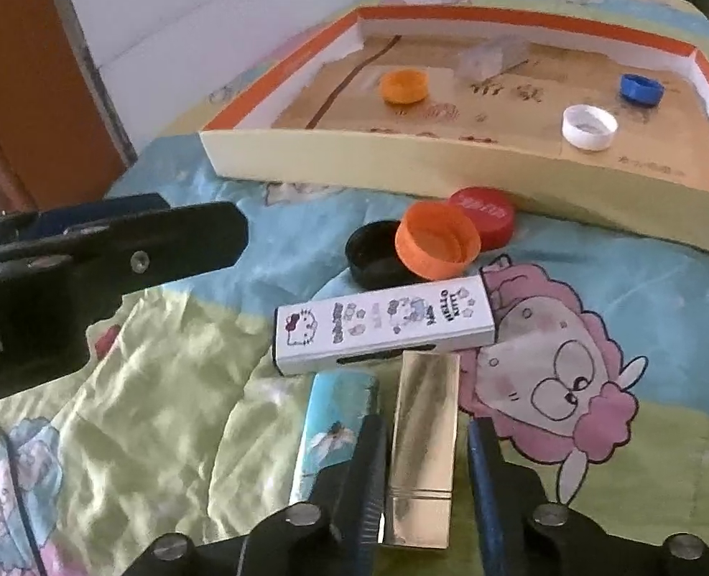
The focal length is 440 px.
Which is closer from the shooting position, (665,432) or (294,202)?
(665,432)

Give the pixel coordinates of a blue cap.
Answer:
[641, 89]

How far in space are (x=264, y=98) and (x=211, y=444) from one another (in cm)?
21.6

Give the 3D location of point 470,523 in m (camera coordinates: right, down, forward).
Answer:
(0.032, 0.068, 0.112)

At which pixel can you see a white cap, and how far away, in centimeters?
[590,126], 21.3 centimeters

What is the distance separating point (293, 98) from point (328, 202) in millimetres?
127

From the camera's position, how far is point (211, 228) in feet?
0.387

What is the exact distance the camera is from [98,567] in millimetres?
121

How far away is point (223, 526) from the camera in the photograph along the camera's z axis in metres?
0.126

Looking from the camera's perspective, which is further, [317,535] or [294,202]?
[294,202]

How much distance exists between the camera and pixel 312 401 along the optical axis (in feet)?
0.457

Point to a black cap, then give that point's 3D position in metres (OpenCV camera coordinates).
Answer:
[373,255], at (0.007, -0.013, 0.172)

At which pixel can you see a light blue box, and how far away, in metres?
(332, 425), 0.130 metres

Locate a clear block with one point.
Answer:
(490,57)

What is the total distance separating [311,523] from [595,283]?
13.7 cm

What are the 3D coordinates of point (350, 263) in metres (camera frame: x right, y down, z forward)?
(-0.001, -0.009, 0.174)

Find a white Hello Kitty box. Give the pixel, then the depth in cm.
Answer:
(383,323), 15.1 cm

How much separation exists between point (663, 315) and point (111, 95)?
359 millimetres

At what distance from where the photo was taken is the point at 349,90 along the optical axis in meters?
0.282

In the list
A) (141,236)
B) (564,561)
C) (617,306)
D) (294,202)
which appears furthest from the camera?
(294,202)

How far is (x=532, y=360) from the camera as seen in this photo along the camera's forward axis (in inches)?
5.51

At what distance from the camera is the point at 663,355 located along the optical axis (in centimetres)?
12.9

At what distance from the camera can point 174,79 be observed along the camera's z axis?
319 millimetres
